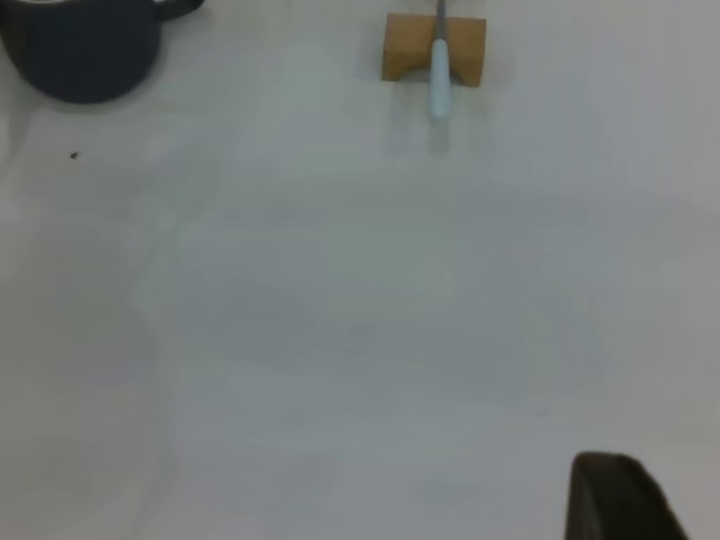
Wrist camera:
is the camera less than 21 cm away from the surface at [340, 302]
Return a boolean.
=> False
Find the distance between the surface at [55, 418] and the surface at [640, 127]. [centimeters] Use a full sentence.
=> The vector from the surface at [55, 418] to the surface at [640, 127] has a length of 37.0 cm.
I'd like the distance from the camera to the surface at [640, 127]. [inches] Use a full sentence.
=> The distance between the lens and the surface at [640, 127] is 22.5 in.
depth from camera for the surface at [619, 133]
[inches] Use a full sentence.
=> The camera sees the surface at [619, 133] at a depth of 22.5 in.
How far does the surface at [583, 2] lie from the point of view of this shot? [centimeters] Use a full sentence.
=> The estimated depth of the surface at [583, 2] from the camera is 62.0 cm.
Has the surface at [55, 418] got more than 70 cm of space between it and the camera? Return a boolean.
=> False
